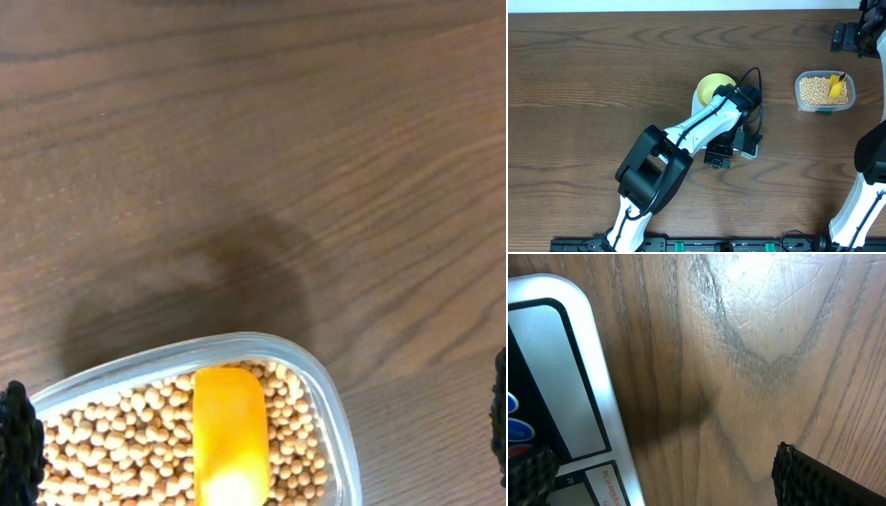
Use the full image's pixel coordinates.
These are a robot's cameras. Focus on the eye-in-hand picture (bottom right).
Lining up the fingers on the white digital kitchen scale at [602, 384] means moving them 2 cm to the left and 3 cm up.
